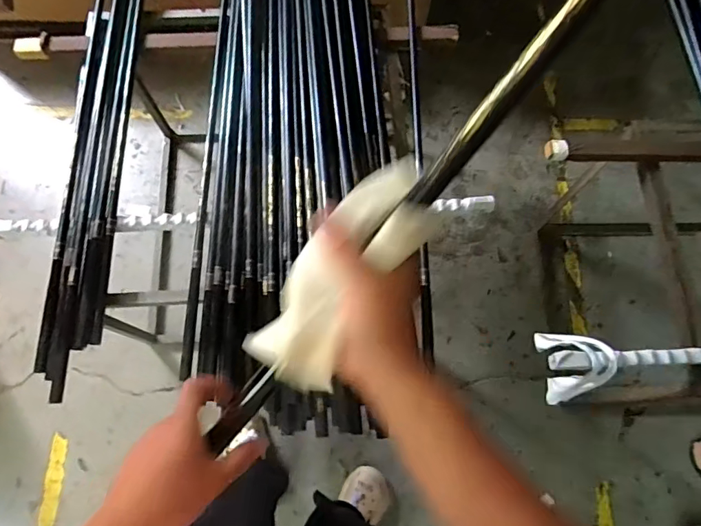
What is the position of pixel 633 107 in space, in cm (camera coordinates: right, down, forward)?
(106.9, -58.6, 176.9)

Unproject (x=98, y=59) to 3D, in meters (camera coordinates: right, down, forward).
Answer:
(-0.519, -0.418, 0.964)

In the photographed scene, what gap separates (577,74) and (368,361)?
151.2cm

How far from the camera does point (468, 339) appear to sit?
129.0 cm

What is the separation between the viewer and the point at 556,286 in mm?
1336

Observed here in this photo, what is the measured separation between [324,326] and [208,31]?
954mm

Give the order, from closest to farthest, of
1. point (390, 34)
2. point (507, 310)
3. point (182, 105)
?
1. point (390, 34)
2. point (507, 310)
3. point (182, 105)

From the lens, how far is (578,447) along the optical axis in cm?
115.7

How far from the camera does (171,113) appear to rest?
148.2 centimetres

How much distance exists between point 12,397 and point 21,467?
0.172 m

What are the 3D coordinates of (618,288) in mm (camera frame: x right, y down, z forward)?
(794, 76, 1388)

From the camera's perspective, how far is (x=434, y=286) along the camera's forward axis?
4.427ft

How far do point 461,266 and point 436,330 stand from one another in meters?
0.202

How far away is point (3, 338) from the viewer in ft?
4.075

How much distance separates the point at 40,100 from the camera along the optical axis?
4.848 feet

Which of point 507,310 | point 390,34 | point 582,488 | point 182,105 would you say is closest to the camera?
point 390,34

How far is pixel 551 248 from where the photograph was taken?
1.392 meters

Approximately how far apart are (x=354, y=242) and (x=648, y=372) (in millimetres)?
1194

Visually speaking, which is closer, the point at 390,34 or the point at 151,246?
the point at 390,34

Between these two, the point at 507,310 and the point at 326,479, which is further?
the point at 507,310

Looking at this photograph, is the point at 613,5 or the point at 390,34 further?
the point at 613,5

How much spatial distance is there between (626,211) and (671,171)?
292 mm

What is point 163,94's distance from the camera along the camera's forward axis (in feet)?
5.102
